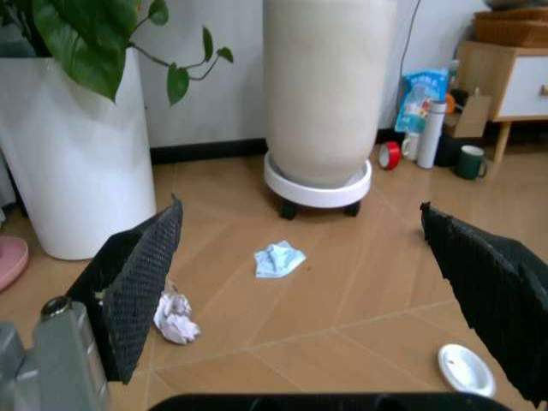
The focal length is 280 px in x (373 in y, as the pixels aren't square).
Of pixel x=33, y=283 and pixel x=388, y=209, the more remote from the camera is pixel x=388, y=209.
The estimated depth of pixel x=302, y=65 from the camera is 75.9 centimeters.
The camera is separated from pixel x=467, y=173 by 116.5 centimeters.
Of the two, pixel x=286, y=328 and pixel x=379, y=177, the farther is pixel x=379, y=177.
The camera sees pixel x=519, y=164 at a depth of 129.3 centimeters.
